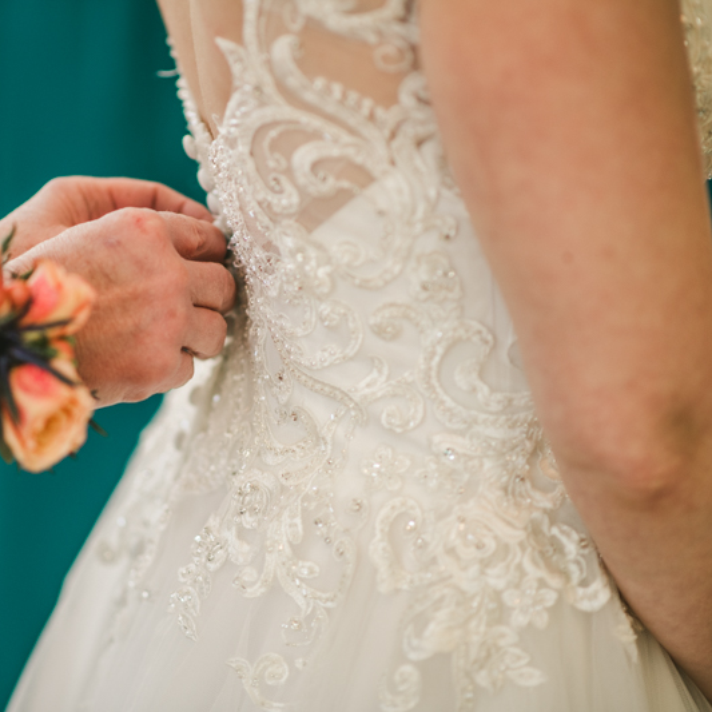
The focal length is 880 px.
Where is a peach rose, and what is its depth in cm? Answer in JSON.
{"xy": [46, 416], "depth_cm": 41.6}
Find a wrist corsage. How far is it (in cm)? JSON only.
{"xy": [14, 354], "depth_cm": 42.7}
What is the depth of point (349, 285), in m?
0.461
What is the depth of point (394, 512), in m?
0.473
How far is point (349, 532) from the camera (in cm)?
47.8
